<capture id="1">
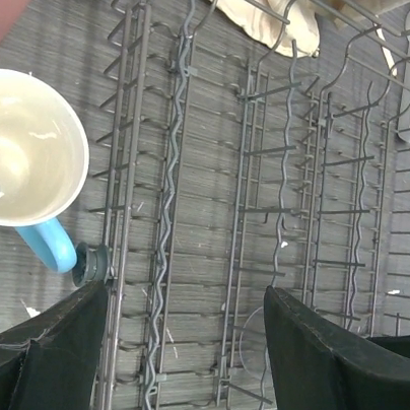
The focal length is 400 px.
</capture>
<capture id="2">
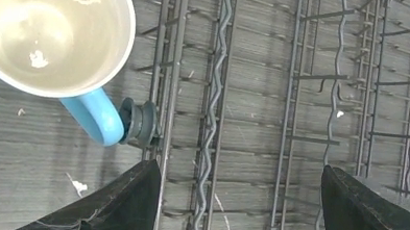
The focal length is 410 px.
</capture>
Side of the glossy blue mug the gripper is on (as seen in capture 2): right
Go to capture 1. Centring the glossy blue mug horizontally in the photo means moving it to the right.
